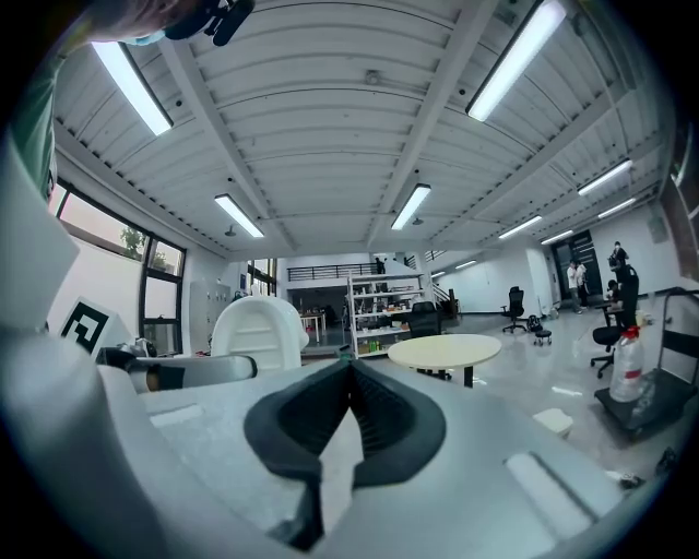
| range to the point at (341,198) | 2.47 meters. |
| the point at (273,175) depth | 1.79 meters. |
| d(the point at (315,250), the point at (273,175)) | 2.36 meters. |
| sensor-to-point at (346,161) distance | 1.74 meters. |
